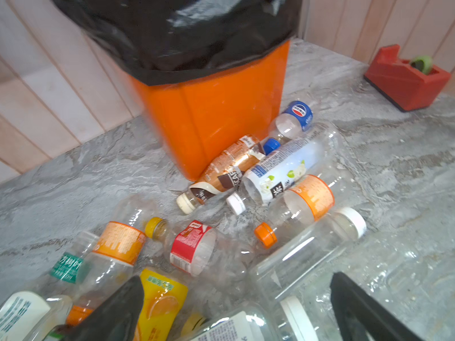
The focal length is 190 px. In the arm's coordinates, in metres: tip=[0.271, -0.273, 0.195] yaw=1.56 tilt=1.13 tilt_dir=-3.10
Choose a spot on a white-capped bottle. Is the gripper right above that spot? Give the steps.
White-capped bottle: pixel (228, 327)
Spot straight below the gripper: (248, 310)
Error right in the picture ≈ -0.019 m
Error up in the picture ≈ -0.012 m
Picture right, in the arm's axes = (cos(yaw), sin(yaw)) = (cos(1.56), sin(1.56)) = (0.011, 1.000)
Picture up, in the arm's axes = (-sin(yaw), cos(yaw)) = (-1.000, 0.011)
Move = error right × picture right + error up × picture up = -0.019 × (0.011, 1.000) + (-0.012) × (-1.000, 0.011) = (0.012, -0.019) m
Goal = tip + move = (0.271, -0.273) + (0.012, -0.019) = (0.283, -0.292) m
Distance to move = √(0.012² + (-0.019)²) = 0.022 m
Lined up (within 0.02 m)? 0.022 ≥ 0.02, so no
